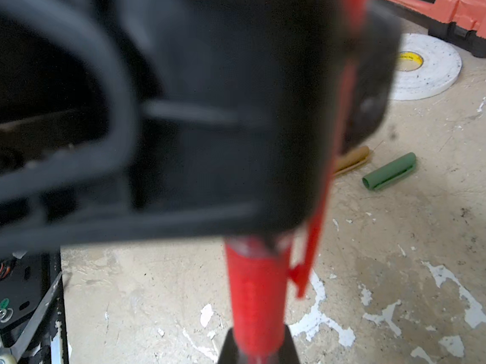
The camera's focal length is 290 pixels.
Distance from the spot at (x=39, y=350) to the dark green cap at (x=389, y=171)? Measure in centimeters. 36.7 cm.
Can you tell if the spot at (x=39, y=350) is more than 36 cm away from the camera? No.
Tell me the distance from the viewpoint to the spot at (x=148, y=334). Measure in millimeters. 254 mm.
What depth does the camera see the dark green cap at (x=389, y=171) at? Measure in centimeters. 27.8 cm.
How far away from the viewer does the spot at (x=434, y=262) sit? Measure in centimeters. 23.3 cm.
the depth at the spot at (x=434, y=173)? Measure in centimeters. 27.7 cm.
